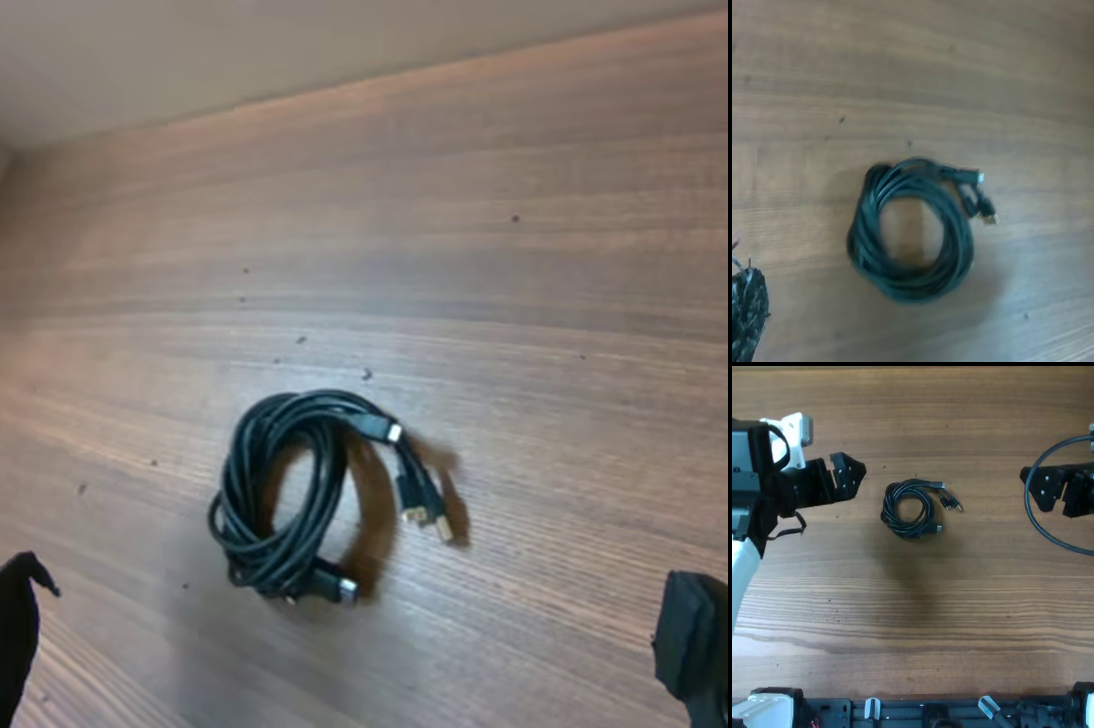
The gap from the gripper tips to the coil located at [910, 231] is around 9.9 in.
